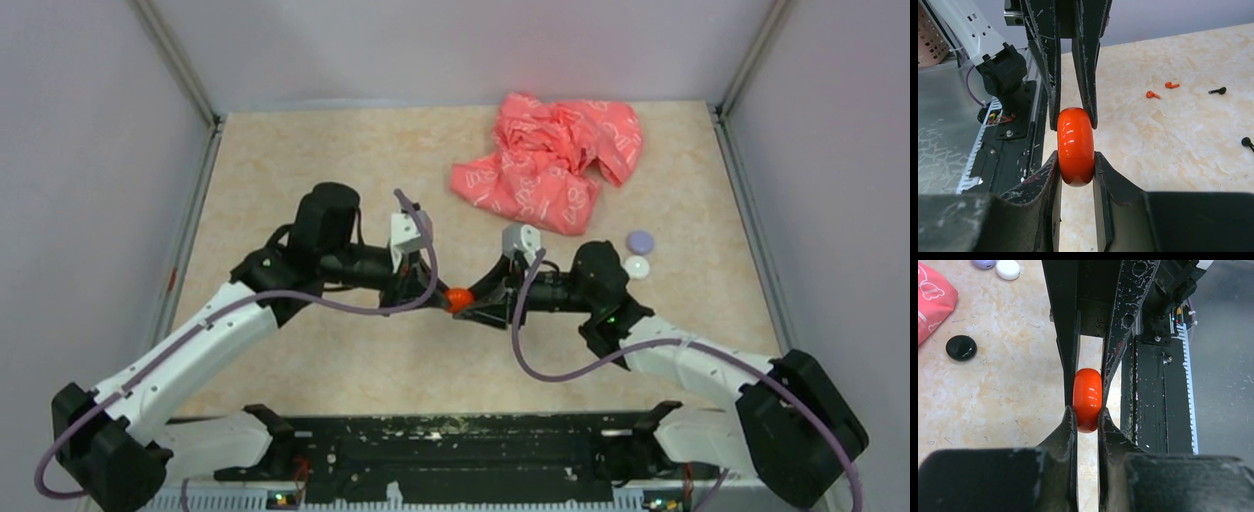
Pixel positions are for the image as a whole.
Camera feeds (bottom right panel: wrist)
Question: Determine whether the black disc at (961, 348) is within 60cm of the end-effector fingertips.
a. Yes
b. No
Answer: a

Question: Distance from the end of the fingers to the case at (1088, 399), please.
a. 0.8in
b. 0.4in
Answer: a

